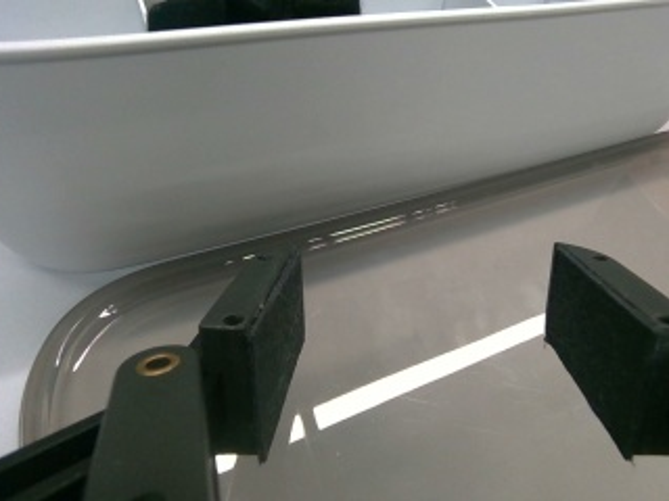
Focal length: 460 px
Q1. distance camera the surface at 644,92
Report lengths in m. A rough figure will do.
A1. 0.18

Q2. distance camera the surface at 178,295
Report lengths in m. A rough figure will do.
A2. 0.15

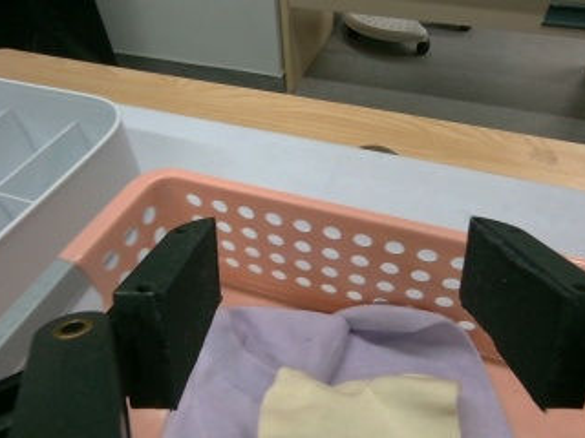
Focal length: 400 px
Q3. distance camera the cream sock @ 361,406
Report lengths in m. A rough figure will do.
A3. 0.16

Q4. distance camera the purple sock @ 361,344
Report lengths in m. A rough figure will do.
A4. 0.21

